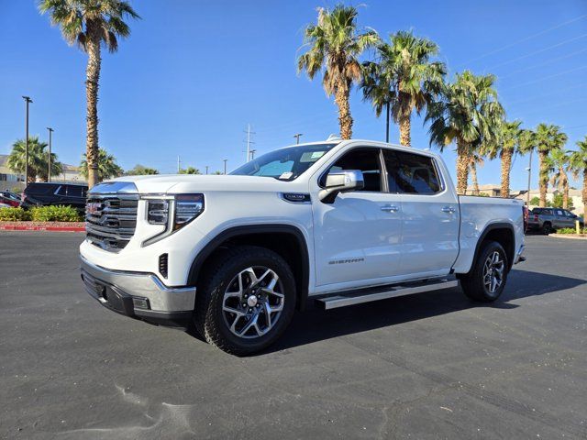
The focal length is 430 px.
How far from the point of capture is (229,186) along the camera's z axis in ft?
11.4

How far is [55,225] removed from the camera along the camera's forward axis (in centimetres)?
1667

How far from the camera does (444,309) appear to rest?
5656 millimetres

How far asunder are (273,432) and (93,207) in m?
2.62

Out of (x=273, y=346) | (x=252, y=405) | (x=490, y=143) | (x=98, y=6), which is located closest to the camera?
(x=252, y=405)

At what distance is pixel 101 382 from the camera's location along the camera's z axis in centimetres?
305

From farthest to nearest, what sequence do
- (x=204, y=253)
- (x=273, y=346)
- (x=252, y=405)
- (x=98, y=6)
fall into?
(x=98, y=6), (x=273, y=346), (x=204, y=253), (x=252, y=405)

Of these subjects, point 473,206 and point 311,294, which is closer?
point 311,294

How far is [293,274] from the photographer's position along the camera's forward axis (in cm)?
395

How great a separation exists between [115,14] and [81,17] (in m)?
1.47

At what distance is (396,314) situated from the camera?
17.2 feet

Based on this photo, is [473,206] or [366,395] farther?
[473,206]

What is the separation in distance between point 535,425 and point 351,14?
21.3m

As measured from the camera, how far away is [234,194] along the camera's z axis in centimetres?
348

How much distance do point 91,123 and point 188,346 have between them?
1883 centimetres

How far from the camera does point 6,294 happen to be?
5566 mm

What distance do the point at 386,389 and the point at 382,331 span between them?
1.42 metres

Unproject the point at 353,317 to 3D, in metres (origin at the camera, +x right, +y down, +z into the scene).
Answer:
(0.70, 1.13, 5.02)

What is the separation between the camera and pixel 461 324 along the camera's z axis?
4.95 metres

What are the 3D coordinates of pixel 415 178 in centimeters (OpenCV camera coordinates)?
(146, -50, 521)

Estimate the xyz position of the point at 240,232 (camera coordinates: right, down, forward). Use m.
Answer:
(-0.43, 0.10, 3.49)

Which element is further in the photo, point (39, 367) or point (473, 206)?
point (473, 206)

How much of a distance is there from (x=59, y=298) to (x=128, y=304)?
9.21ft
